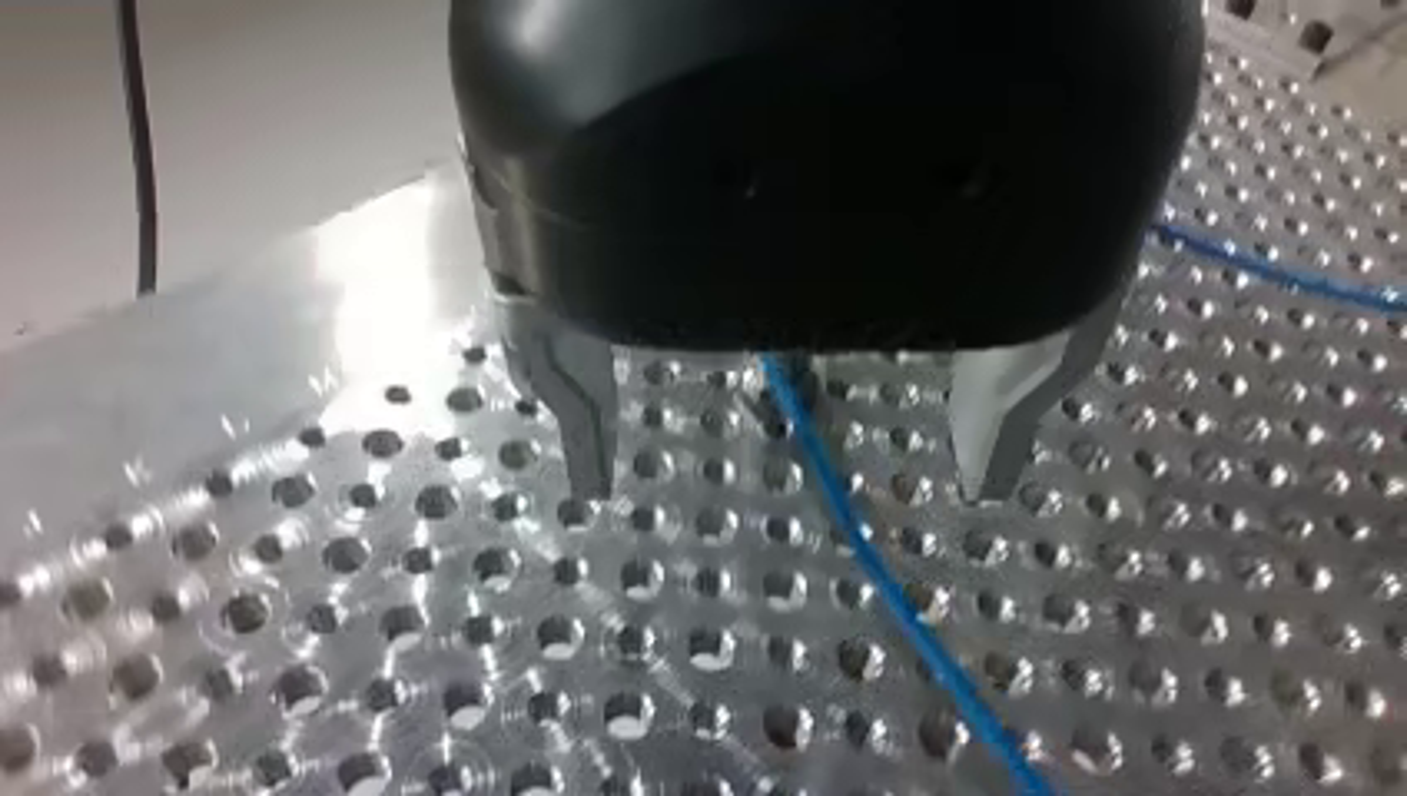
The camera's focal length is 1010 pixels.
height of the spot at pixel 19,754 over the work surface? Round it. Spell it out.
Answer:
zero centimetres
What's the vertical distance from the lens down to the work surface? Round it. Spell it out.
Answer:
seventeen centimetres
